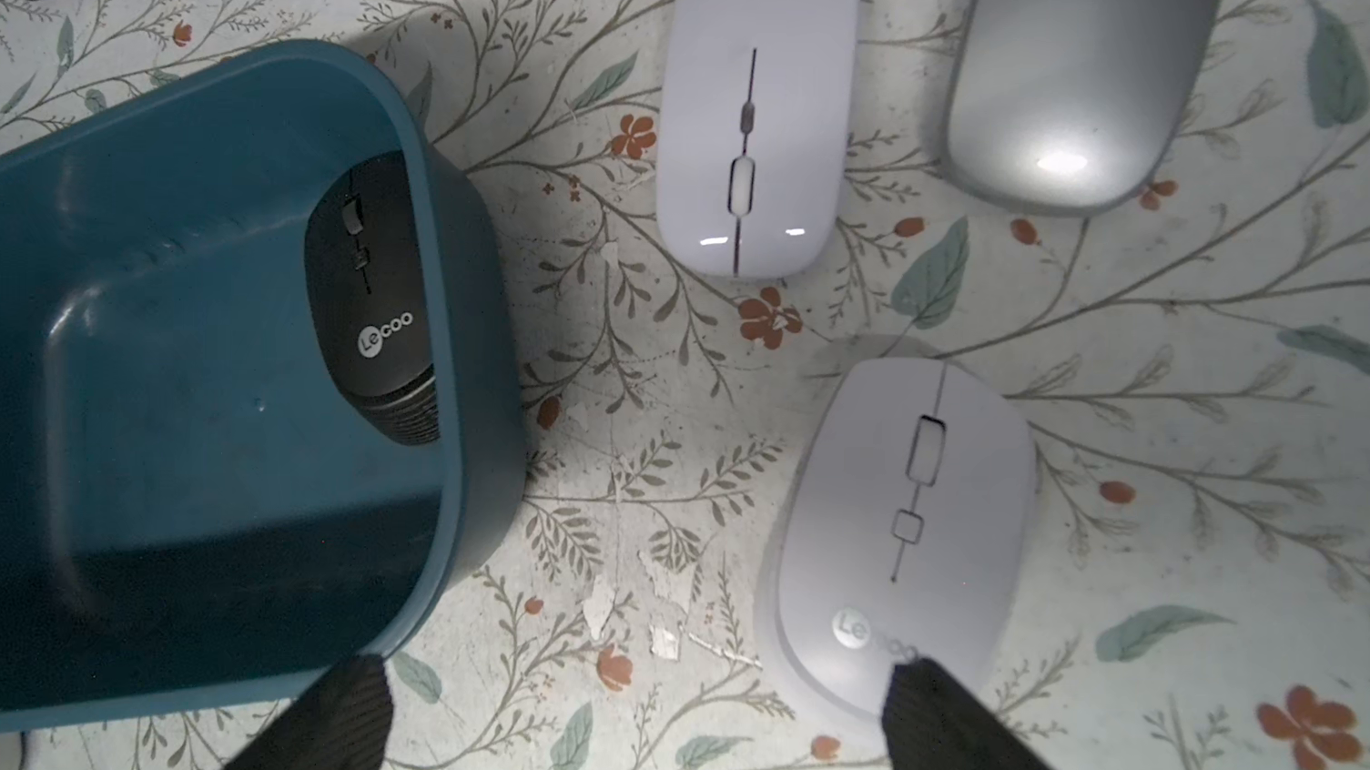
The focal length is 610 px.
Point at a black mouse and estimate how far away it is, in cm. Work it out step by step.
Pixel: (362, 248)
Edge pixels: (349, 170), (384, 433)
Size in pixels = sqrt((384 - 349)^2 + (433 - 170)^2) = 265 px
True size ≈ 8.2 cm
Depth = focal length * true size / size in pixels = 610 * 8.2 / 265 = 18.9 cm
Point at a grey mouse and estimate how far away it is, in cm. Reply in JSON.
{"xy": [1097, 1], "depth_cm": 16.0}
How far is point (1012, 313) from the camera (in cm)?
18.1
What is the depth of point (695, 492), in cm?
19.9
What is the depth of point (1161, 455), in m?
0.168
